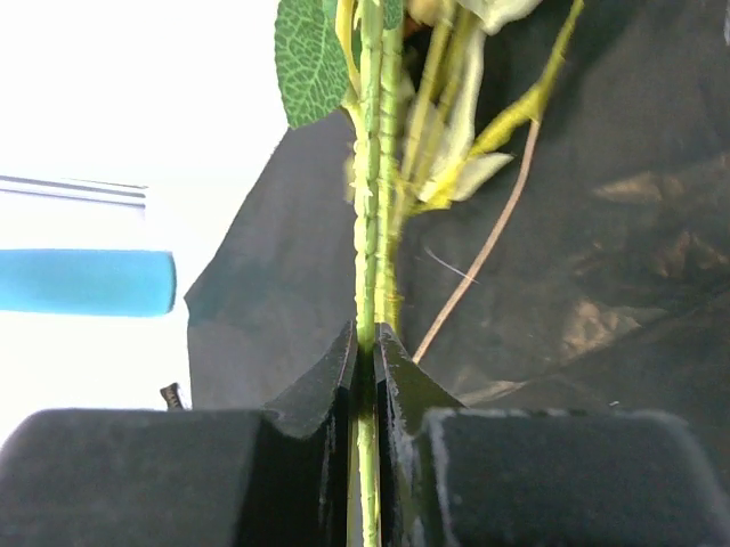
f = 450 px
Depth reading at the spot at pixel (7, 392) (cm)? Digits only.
65.8
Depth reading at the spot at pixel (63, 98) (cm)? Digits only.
56.8
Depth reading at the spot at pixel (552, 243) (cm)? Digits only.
19.2
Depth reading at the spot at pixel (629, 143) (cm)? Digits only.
16.8
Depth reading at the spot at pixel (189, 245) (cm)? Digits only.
58.7
